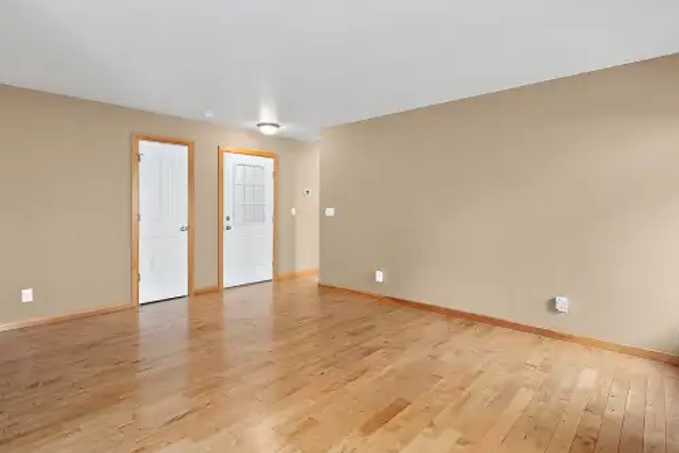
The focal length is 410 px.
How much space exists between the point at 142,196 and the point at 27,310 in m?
1.61

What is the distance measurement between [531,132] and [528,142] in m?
0.09

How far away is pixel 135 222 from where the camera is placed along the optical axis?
469cm

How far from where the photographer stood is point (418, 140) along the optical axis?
476cm

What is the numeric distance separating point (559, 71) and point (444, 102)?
124 cm

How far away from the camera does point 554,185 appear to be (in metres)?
3.77

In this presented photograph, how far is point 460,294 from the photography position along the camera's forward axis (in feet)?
14.6

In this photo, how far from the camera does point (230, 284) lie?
5.82 m

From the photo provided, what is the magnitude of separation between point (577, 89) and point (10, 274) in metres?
5.52

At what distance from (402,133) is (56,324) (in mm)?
4264

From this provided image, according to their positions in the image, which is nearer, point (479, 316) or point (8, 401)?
point (8, 401)

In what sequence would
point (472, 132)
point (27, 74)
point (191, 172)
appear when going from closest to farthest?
point (27, 74), point (472, 132), point (191, 172)

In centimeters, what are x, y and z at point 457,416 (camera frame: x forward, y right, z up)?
(241, 68, -109)

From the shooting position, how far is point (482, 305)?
4.29 metres

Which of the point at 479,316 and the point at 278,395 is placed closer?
the point at 278,395

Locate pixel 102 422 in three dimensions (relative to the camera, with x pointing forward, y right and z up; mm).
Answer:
(2259, -1311, -1078)

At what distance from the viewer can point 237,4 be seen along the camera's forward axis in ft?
7.40

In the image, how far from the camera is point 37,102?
12.9 feet

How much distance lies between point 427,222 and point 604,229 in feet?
5.61

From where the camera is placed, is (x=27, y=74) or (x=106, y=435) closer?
(x=106, y=435)

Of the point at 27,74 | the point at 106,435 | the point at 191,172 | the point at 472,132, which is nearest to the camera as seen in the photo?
the point at 106,435

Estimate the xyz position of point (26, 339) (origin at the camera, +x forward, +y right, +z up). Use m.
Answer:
(3.59, -2.80, -1.00)

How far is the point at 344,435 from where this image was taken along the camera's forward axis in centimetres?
219
